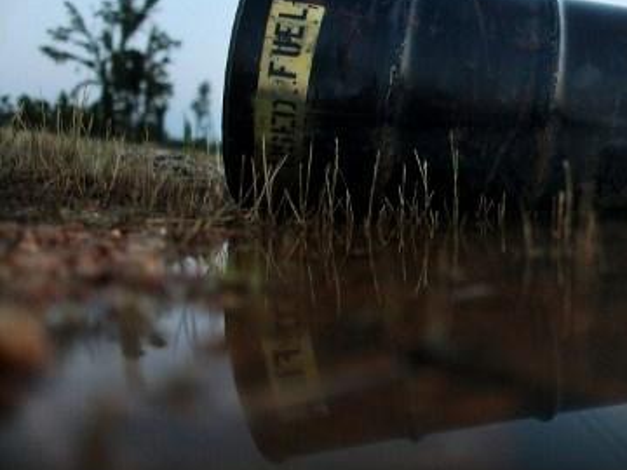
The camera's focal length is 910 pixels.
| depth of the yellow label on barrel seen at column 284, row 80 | 1.6 m. |
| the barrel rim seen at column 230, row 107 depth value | 1.6 m. |
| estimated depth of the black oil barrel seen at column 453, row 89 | 1.6 m. |
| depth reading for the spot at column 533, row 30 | 1.7 m. |
